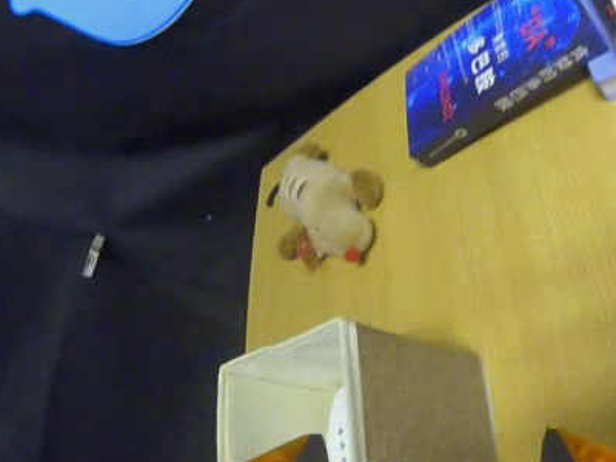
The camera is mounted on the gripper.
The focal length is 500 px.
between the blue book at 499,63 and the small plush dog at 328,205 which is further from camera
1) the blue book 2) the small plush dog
2

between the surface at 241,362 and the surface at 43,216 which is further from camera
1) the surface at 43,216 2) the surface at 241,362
1

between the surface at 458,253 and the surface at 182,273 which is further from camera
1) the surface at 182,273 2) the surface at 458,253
1

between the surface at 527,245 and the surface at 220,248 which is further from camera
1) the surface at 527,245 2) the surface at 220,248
2

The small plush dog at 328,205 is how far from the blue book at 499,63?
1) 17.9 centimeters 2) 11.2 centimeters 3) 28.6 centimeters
3

